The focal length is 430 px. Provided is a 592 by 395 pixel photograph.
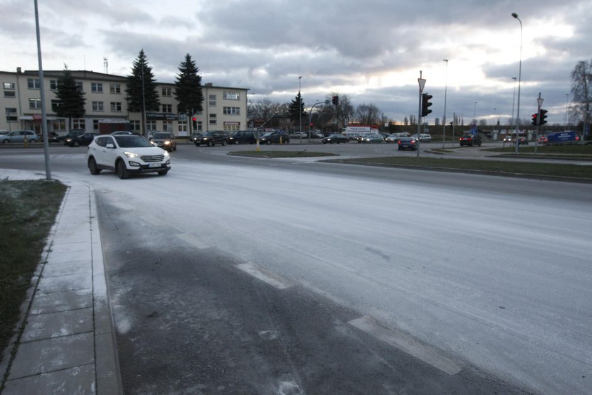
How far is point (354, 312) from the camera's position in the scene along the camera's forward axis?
3.98 m

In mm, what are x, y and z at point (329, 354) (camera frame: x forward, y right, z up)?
(3287, 260, -1208)

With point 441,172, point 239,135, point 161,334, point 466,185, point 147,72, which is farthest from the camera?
point 147,72

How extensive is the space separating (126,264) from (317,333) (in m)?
3.10

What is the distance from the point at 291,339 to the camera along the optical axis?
3.53 m

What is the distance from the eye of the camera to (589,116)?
66875 millimetres

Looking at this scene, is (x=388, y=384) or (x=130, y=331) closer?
(x=388, y=384)

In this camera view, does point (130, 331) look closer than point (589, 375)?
No

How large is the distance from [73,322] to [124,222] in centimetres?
469

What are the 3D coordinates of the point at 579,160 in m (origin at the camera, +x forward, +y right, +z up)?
(25.80, 17.15, 2.25)

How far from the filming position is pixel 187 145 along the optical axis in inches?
1957

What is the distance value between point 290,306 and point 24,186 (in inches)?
424

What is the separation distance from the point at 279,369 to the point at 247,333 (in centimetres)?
61

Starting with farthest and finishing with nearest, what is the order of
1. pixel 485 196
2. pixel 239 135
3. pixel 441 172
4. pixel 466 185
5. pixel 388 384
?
pixel 239 135
pixel 441 172
pixel 466 185
pixel 485 196
pixel 388 384

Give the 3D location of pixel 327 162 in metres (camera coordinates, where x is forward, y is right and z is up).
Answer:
(23.78, 1.74, 1.97)

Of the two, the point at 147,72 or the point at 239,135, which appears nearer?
the point at 239,135

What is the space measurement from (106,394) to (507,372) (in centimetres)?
271

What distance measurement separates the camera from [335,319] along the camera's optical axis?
3.87 metres

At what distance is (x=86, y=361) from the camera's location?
9.91 feet

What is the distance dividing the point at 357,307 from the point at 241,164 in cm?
1875

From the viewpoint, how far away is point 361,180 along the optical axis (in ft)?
48.9

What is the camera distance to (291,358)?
10.6 ft

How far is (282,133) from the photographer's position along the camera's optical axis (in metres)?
61.2
